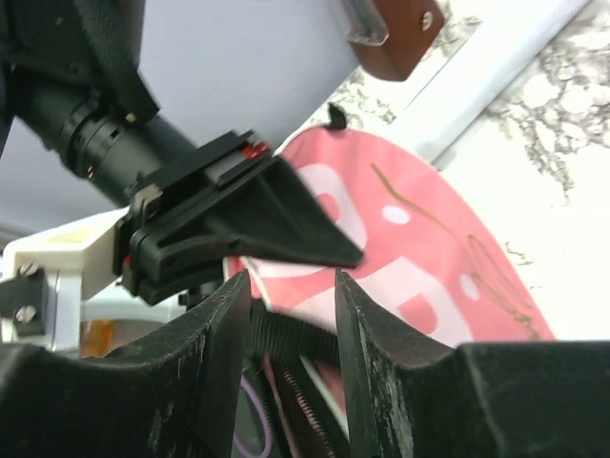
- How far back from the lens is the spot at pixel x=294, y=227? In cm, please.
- Roughly 21 centimeters from the viewpoint.
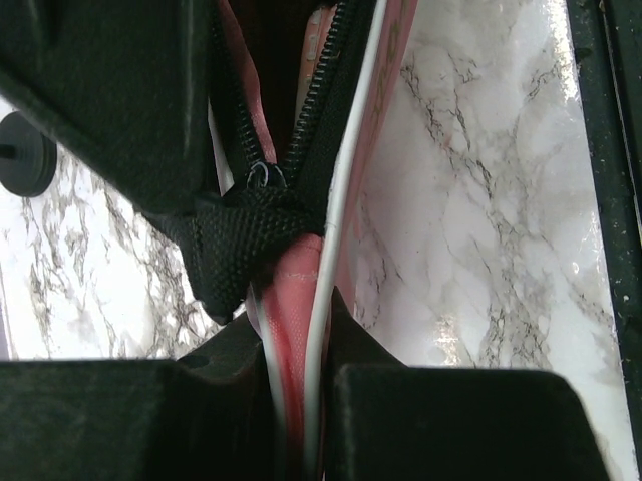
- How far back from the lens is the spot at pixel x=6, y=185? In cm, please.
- Roughly 50 centimeters from the viewpoint.
